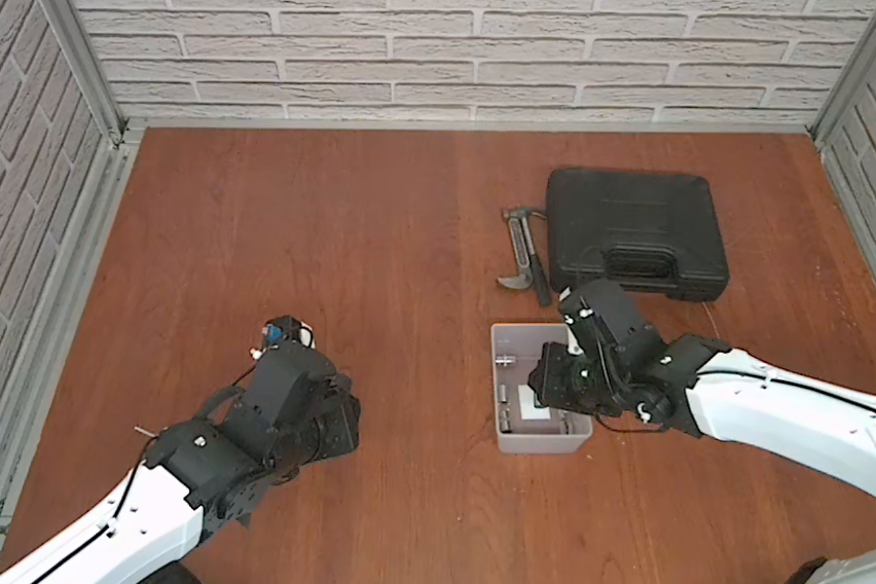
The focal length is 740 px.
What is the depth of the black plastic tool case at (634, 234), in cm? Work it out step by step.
True size ≈ 24.1 cm
Endpoints: (546, 228), (723, 239)
Size in the image = √((723 − 546)² + (239 − 228)²) = 177 px
Distance = focal length × true size ÷ size in the image = 740 × 24.1 ÷ 177 = 100.8 cm
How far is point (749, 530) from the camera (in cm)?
84.2
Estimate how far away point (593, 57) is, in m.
1.169
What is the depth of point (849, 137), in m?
1.216
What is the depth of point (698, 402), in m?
0.606
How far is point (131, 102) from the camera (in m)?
1.238
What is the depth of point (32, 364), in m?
1.014
